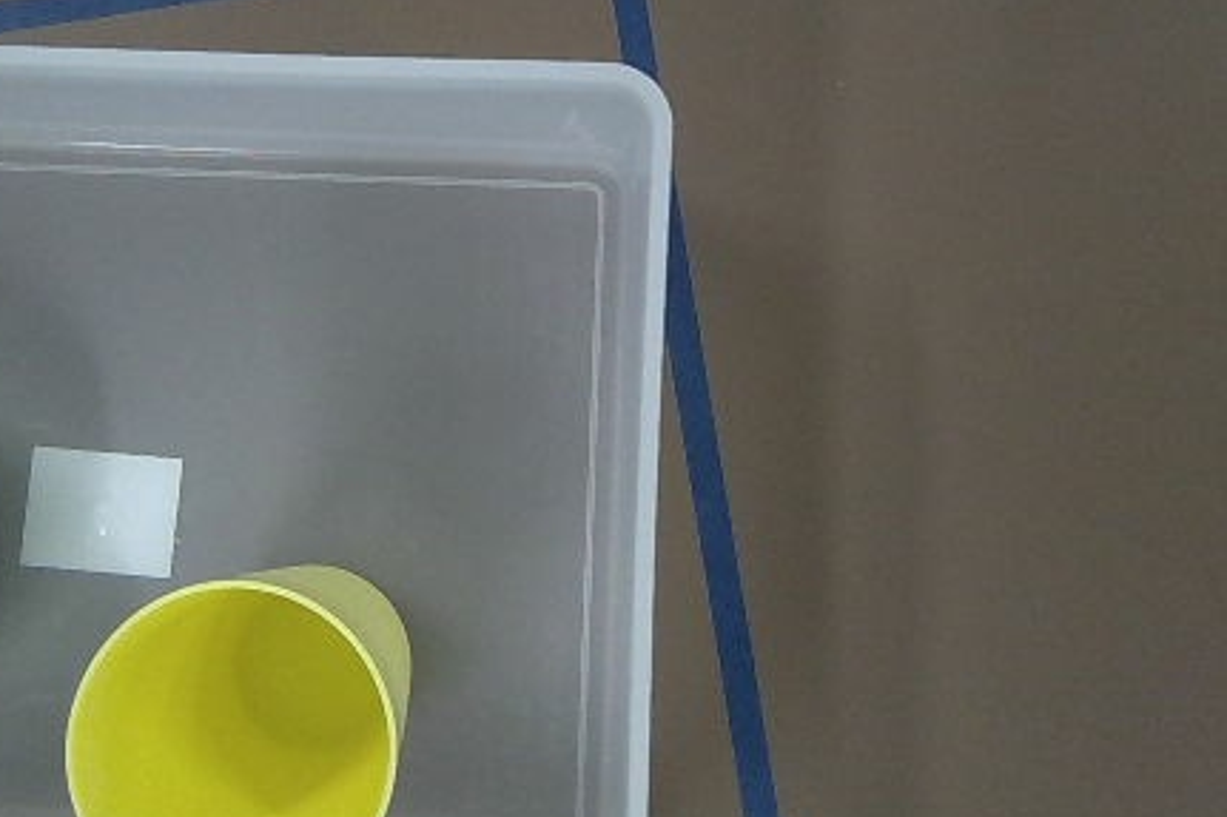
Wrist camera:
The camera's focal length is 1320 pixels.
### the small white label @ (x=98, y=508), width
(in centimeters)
4.4 cm

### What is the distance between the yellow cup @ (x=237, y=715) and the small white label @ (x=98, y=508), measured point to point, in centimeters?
7.5 cm

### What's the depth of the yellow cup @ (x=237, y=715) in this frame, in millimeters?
379 mm

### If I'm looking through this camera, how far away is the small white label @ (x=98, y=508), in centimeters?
39.6 cm

